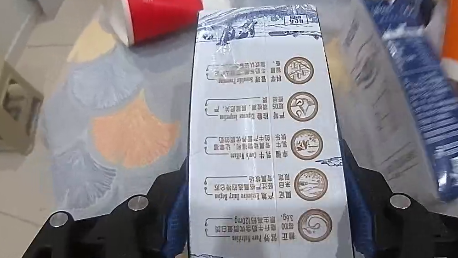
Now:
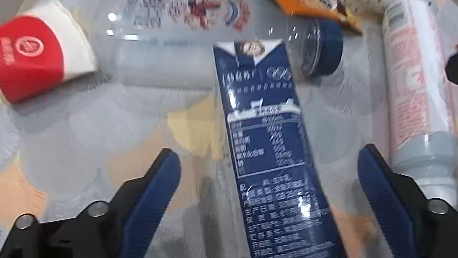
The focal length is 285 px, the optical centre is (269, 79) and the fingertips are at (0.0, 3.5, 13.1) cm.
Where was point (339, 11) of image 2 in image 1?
out of view
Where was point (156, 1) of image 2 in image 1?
out of view
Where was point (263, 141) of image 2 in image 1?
[412, 53]
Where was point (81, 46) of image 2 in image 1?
out of view
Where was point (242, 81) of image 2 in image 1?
[387, 14]
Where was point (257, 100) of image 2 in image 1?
[403, 23]
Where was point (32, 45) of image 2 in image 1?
out of view
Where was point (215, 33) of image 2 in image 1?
out of view
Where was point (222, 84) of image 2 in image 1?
[374, 16]
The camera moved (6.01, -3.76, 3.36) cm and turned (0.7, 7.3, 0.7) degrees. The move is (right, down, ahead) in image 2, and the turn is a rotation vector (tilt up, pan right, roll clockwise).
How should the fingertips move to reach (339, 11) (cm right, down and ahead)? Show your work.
In image 1: out of view, so can't triangulate
Estimated depth ≈ 22.9 cm
Right of the camera ≈ 5.9 cm
Down from the camera ≈ -5.7 cm
From the fingertips = (right, down, depth) - fingertips = (5.9, -5.7, 22.9) - (0.0, 3.5, 13.1) = (5.9, -9.2, 9.8) cm
Would closing now pinch that exact spot? no
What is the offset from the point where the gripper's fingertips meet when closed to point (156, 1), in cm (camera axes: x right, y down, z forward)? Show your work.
In image 1: out of view, so can't triangulate
Estimated depth ≈ 15.9 cm
Right of the camera ≈ -6.9 cm
Down from the camera ≈ -4.7 cm
From the fingertips = (right, down, depth) - fingertips = (-6.9, -4.7, 15.9) - (0.0, 3.5, 13.1) = (-6.9, -8.2, 2.8) cm
Would closing now pinch that exact spot? no
